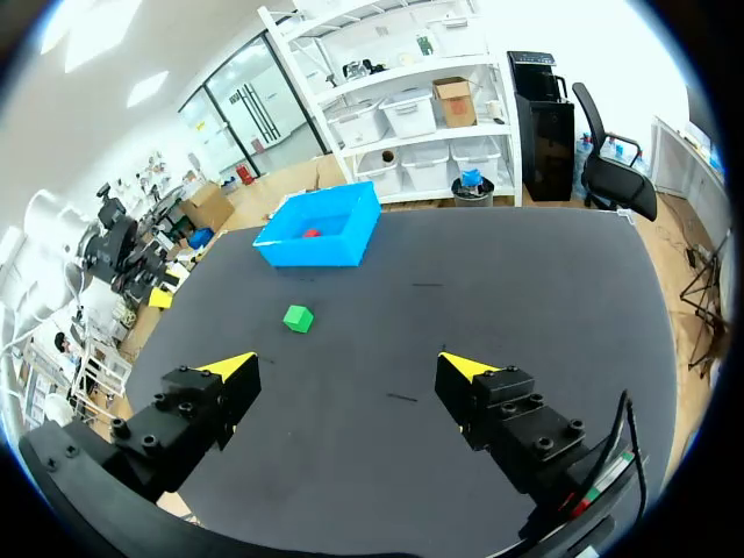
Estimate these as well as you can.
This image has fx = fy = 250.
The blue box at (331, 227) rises 3 in from the table.
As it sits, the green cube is 1 in tall.
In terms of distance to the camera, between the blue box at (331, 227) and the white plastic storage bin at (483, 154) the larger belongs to the white plastic storage bin.
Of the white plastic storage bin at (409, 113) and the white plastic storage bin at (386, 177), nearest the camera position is the white plastic storage bin at (409, 113).
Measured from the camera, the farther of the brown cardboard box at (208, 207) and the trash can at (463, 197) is the brown cardboard box.
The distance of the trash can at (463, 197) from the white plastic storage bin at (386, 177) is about 21 in.
